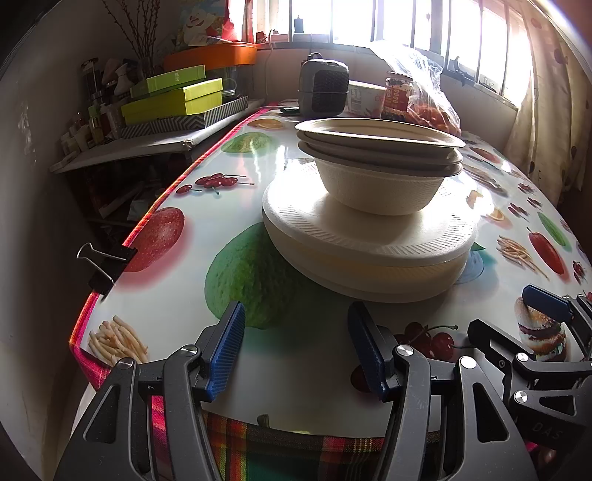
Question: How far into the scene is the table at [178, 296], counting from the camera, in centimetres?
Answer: About 13.3 cm from the camera.

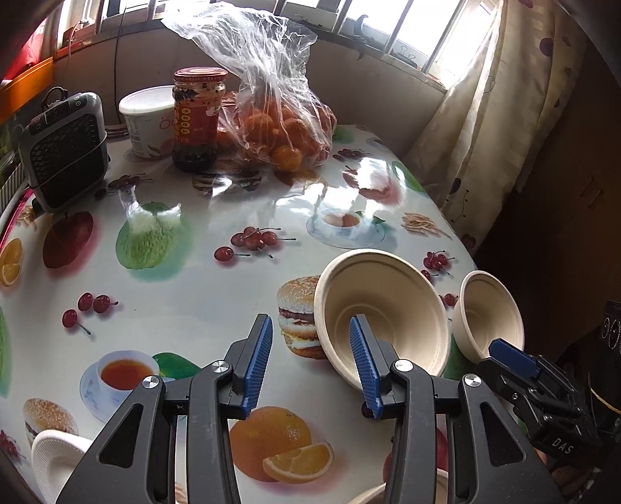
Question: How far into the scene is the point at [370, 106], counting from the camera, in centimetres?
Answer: About 50.7 cm from the camera.

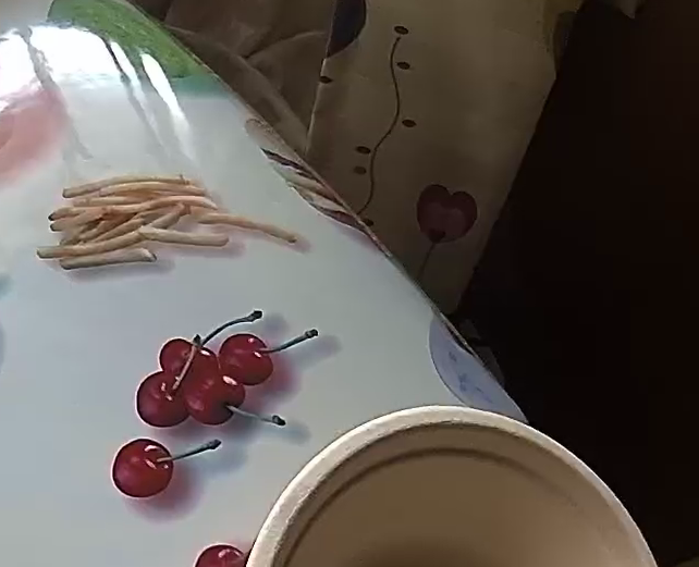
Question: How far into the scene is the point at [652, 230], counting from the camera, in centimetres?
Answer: About 77.9 cm from the camera.

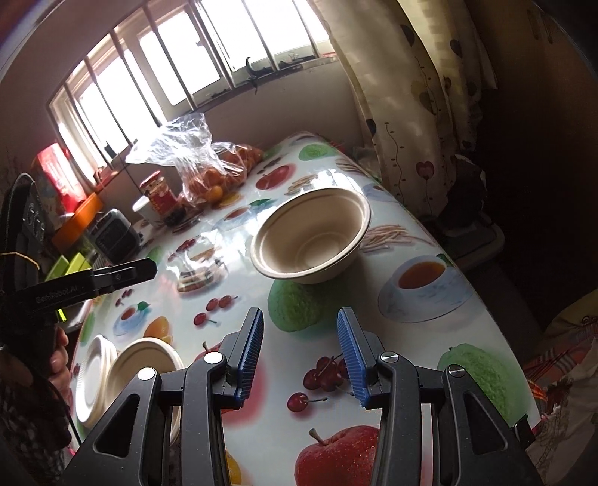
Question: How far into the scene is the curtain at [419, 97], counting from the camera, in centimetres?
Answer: About 32.6 cm from the camera.

